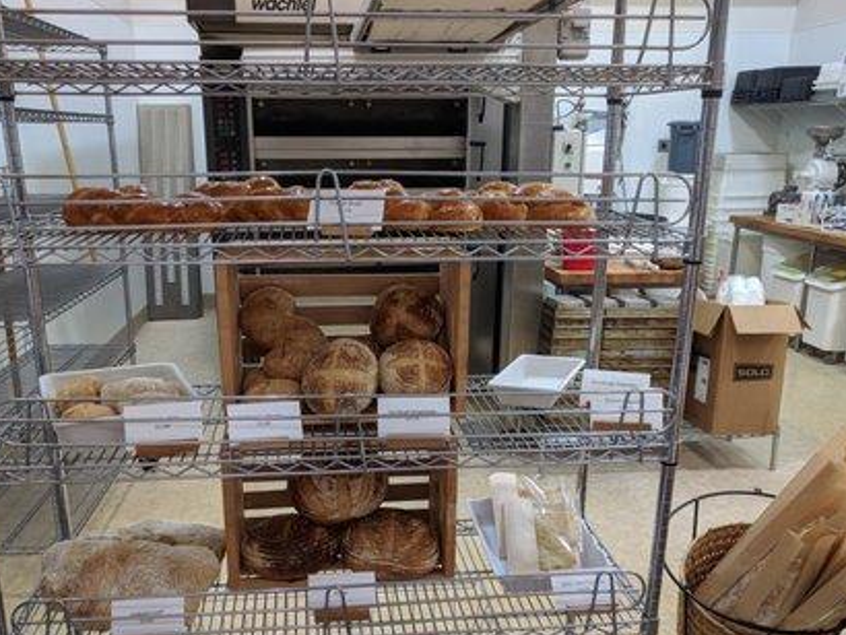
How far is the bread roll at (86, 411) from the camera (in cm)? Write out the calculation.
Endpoints: (60, 416), (118, 413)
Real size ≈ 9.3 cm
Apparent size = √((118 − 60)² + (416 − 413)²) = 58 px
Focal length ≈ 820 px
Depth = focal length × real size / apparent size = 820 × 9.3 / 58 = 131.5 cm
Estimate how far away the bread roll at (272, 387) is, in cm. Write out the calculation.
Endpoints: (244, 388), (300, 389)
Real size ≈ 9.4 cm
Apparent size = √((300 − 244)² + (389 − 388)²) = 56 px
Depth = focal length × real size / apparent size = 820 × 9.4 / 56 = 137.6 cm
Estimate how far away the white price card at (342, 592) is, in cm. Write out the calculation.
Endpoints: (307, 591), (377, 588)
Real size ≈ 11.9 cm
Apparent size = √((377 − 307)² + (591 − 588)²) = 70 px
Depth = focal length × real size / apparent size = 820 × 11.9 / 70 = 139.4 cm
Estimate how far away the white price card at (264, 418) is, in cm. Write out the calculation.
Endpoints: (226, 422), (301, 419)
Real size ≈ 11.6 cm
Apparent size = √((301 − 226)² + (422 − 419)²) = 75 px
Depth = focal length × real size / apparent size = 820 × 11.6 / 75 = 126.8 cm
